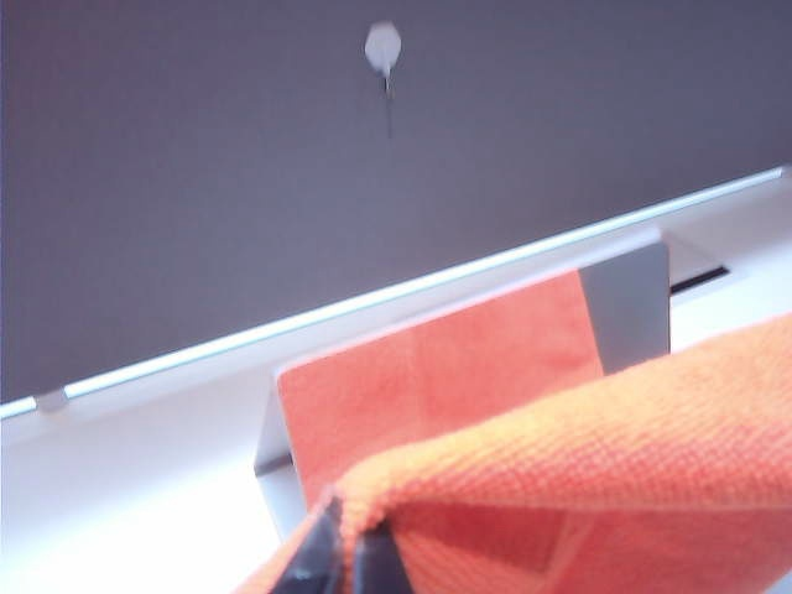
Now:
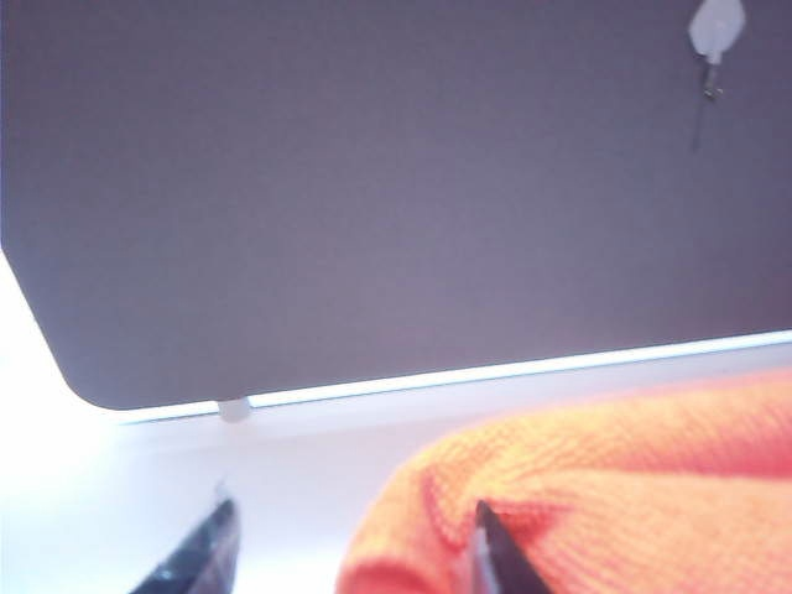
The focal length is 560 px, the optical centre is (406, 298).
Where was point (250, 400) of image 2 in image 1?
[66, 390]
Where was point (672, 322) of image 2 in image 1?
[408, 265]
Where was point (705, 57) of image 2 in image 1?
[381, 73]
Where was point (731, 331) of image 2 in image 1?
[451, 265]
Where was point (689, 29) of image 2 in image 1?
[365, 52]
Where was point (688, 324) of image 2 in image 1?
[420, 265]
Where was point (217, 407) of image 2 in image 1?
[35, 403]
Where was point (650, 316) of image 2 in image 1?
[390, 263]
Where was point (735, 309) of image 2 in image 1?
[450, 249]
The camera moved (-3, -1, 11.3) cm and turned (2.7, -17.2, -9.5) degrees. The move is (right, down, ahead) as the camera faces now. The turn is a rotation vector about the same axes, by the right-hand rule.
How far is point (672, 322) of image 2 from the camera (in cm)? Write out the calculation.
Match in image 1: (408, 265)
Lens distortion: small
With the camera's turn undone = (408, 265) rotated by (-2.7, 17.2, 9.5) degrees = (584, 306)
Parallax in x = 584 - 672 = -88 px
Pixels from centre = 584 - 406 = 178 px
Depth = (focal length * move right - pixels from centre * move ahead) / parallax = (560 * (-3) - 178 * 11.3) / (-88) = (-1680 - 2011.4) / (-88) = -3691.4 / (-88) = 41.9 cm
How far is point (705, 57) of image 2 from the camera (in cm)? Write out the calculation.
Match in image 1: (381, 73)
Lens distortion: small
With the camera's turn undone = (381, 73) rotated by (-2.7, 17.2, 9.5) degrees = (588, 108)
Parallax in x = 588 - 705 = -117 px
Pixels from centre = 588 - 406 = 182 px
Depth = (focal length * move right - pixels from centre * move ahead) / parallax = (560 * (-3) - 182 * 11.3) / (-117) = (-1680 - 2056.6) / (-117) = -3736.6 / (-117) = 31.9 cm
